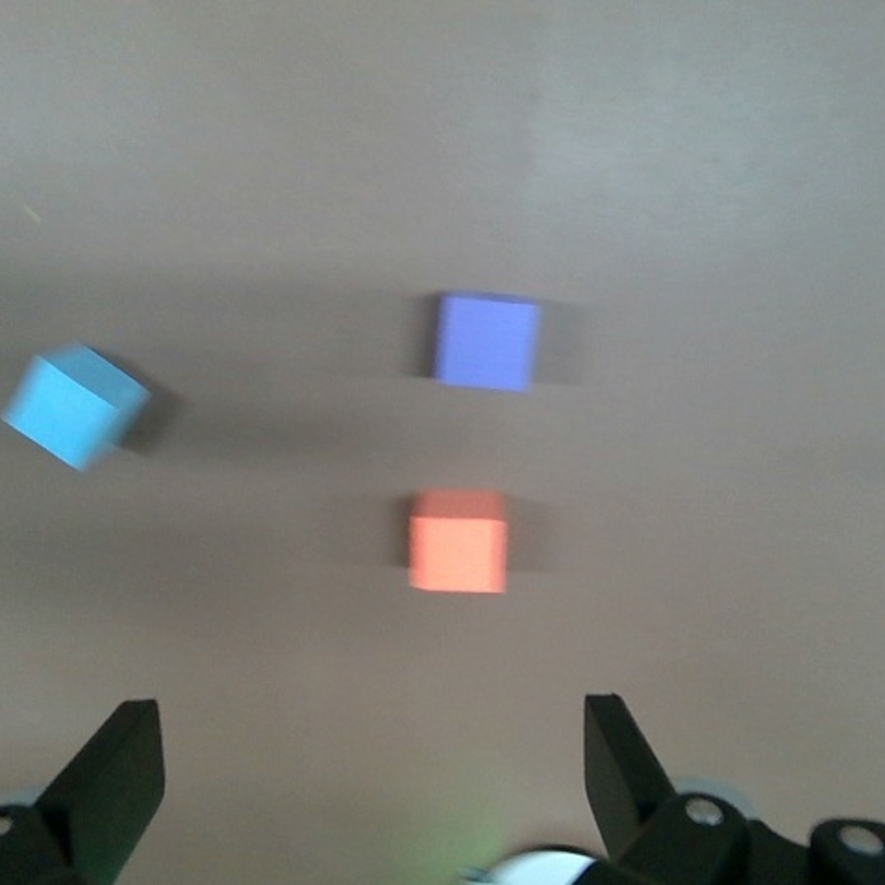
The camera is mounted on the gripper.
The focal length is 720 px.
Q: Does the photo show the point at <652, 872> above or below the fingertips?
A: The point at <652, 872> appears below the fingertips in the photo.
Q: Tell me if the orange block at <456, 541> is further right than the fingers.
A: yep
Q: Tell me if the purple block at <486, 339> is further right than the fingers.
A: yep
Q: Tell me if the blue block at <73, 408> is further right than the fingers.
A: nope
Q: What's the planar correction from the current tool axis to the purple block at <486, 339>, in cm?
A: Go 5.8 cm right and 9.4 cm up.
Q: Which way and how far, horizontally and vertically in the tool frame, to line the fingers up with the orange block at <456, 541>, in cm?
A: Move 4.0 cm right and 5.3 cm down.
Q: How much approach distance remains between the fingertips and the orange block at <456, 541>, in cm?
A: Close to 36.7 cm.
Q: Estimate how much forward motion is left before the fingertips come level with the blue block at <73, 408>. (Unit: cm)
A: Around 37.0 cm forward.
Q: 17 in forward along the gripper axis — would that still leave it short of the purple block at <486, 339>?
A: nope
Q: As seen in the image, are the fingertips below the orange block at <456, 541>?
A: Yep.
